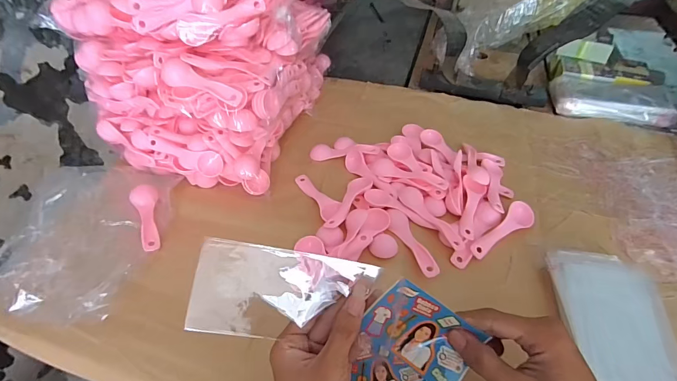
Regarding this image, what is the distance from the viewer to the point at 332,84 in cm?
71.0

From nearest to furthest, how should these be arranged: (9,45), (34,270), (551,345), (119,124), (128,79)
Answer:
(551,345)
(34,270)
(128,79)
(119,124)
(9,45)

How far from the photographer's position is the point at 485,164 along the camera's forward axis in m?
0.53

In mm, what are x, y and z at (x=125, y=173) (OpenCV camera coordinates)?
(-302, -24, 495)

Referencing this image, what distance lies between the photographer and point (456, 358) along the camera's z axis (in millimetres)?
278

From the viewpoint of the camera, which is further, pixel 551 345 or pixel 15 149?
pixel 15 149

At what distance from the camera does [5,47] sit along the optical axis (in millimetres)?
803

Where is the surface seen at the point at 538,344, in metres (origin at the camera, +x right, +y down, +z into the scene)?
(0.143, 0.110, 0.249)

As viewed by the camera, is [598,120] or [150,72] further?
[598,120]

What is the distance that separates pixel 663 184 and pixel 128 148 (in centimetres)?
79.0

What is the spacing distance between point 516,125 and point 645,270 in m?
0.30

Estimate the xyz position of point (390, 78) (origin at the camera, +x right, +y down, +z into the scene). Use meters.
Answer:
(0.111, -0.235, 0.736)

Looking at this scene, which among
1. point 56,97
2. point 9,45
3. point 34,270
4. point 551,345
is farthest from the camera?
point 56,97

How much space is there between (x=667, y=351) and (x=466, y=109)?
1.484ft

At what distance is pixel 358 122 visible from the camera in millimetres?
631

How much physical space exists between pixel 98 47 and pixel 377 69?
506 millimetres

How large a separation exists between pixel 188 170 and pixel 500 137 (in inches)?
20.17

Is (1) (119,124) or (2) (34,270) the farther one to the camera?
(1) (119,124)

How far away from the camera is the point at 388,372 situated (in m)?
0.34

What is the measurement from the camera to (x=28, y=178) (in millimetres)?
900

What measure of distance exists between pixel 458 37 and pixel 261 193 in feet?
1.60

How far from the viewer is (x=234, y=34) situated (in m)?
0.46

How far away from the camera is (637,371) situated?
0.33 metres
